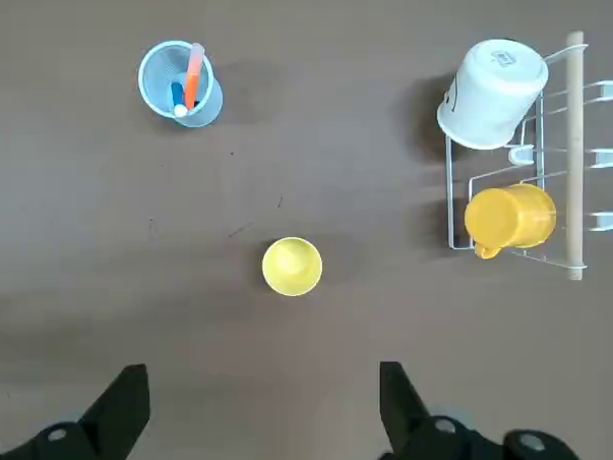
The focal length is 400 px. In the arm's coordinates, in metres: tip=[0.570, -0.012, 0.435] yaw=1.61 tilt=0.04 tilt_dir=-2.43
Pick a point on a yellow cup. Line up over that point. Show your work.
Yellow cup: at (292, 266)
Where the gripper would land: (291, 242)
Gap right in the image ≈ 0.001 m
Gap up in the image ≈ -0.034 m
Image right, in the arm's axes = (cos(yaw), sin(yaw)) = (cos(1.61), sin(1.61)) = (-0.039, 0.999)
Image up, in the arm's axes = (-sin(yaw), cos(yaw)) = (-0.999, -0.039)
Move = gap right × image right + gap up × image up = 0.001 × (-0.039, 0.999) + (-0.034) × (-0.999, -0.039) = (0.034, 0.002) m
Goal = tip + move = (0.570, -0.012) + (0.034, 0.002) = (0.604, -0.010) m
Distance to move = √(0.034² + 0.002²) = 0.034 m
Lined up to begin with (within 0.02 m)? 0.034 ≥ 0.02, so no
